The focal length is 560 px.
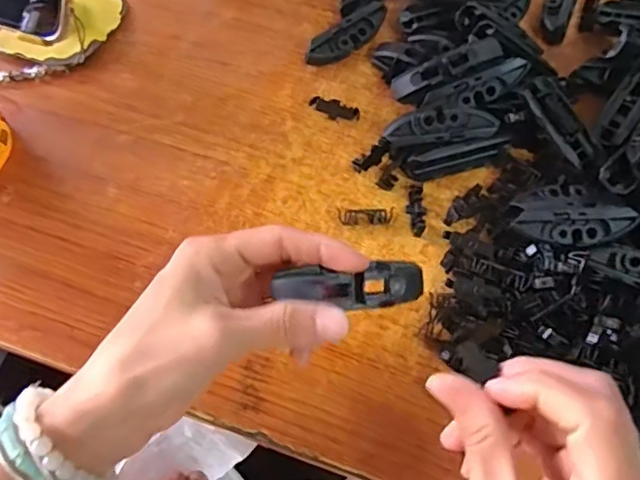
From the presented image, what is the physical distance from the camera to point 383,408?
0.321 meters

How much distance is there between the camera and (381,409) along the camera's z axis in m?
0.321

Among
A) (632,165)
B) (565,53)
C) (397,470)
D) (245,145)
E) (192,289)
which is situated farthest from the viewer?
(565,53)

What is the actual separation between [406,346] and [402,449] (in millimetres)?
57

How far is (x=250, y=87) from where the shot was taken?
0.402m

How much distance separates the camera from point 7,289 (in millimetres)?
332

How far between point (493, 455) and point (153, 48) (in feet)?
1.151

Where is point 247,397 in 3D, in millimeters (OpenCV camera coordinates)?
(-41, 88, 317)

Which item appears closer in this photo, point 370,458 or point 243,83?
point 370,458

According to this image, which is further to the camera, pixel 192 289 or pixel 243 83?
pixel 243 83

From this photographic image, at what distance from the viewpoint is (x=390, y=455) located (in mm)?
310

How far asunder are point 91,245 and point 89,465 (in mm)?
153

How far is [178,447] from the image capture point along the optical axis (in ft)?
1.712

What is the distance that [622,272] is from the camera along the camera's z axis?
1.104ft

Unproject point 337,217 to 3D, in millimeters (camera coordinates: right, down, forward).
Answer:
(11, -15, 362)

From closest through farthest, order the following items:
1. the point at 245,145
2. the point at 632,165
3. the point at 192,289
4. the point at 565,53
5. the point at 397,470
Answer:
the point at 192,289
the point at 397,470
the point at 632,165
the point at 245,145
the point at 565,53

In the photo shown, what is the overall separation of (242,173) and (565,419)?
0.809 feet

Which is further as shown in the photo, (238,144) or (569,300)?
(238,144)

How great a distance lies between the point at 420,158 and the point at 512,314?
0.111 m

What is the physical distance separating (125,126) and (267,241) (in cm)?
19.1

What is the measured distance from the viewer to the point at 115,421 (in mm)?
231

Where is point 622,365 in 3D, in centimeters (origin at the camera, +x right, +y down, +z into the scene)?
(16.2, 6.7, 30.9)

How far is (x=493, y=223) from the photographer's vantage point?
361mm
